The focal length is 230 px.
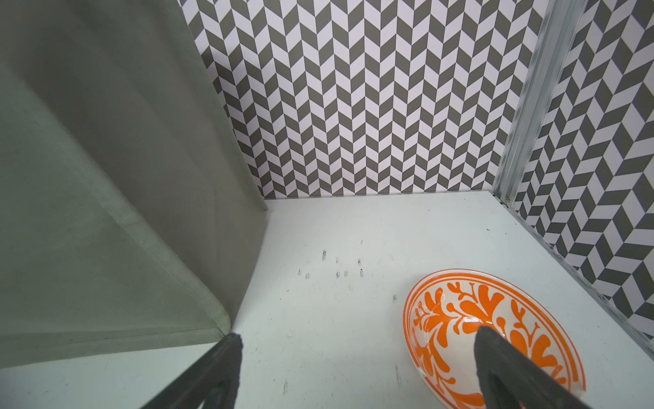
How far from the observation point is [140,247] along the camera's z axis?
16.8cm

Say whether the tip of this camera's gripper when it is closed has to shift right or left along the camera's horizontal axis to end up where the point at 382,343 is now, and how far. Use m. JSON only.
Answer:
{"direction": "right", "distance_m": 0.038}

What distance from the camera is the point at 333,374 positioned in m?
0.21

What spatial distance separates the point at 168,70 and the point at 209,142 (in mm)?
72

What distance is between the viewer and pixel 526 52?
15.01 inches

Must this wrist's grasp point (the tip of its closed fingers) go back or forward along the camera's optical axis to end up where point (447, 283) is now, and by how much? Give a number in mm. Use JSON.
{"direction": "forward", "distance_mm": 129}

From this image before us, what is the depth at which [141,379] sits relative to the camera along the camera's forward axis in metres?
0.21

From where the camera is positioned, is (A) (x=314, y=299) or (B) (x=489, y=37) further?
(B) (x=489, y=37)

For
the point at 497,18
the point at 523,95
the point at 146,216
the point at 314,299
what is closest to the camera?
the point at 146,216

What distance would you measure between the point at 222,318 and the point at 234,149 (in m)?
0.21

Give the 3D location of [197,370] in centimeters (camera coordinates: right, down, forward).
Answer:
(-4.4, 4.5, 7.0)

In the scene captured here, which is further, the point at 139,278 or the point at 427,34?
the point at 427,34

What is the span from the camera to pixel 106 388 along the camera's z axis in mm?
204

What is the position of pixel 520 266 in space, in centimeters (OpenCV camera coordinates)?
(24.3, 6.7, 30.7)

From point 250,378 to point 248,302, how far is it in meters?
0.08

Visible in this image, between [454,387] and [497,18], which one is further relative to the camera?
[497,18]

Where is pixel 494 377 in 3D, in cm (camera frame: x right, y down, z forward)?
(5.3, 5.3, 7.8)

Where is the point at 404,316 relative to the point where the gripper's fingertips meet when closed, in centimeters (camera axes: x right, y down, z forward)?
(5.0, 3.2, 10.3)

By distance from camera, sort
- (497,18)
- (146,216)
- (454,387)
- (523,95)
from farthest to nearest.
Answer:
(523,95) → (497,18) → (454,387) → (146,216)

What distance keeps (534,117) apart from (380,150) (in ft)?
0.89

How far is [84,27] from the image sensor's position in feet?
0.51

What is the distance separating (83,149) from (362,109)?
38.1 cm

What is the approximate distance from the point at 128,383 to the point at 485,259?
0.42 meters

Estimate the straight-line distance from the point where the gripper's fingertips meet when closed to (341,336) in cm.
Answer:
16.2

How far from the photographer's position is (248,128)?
1.467ft

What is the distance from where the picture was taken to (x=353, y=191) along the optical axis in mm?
517

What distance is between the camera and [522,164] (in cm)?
45.2
